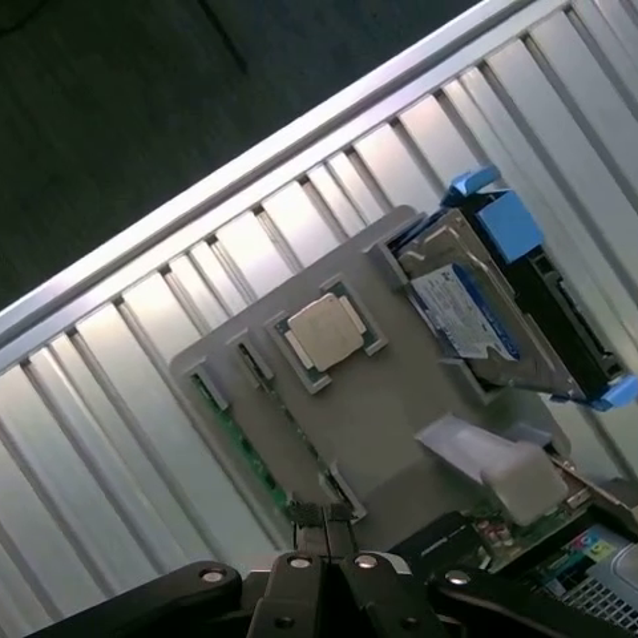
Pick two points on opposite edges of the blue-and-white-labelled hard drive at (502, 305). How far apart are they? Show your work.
Real size ≈ 10.8 cm
Edges: (440, 209), (565, 401)
Size in pixels = √((565 - 440)² + (401 - 209)²) = 229 px
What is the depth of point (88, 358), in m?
0.377
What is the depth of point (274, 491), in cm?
35.0
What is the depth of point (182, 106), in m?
1.240
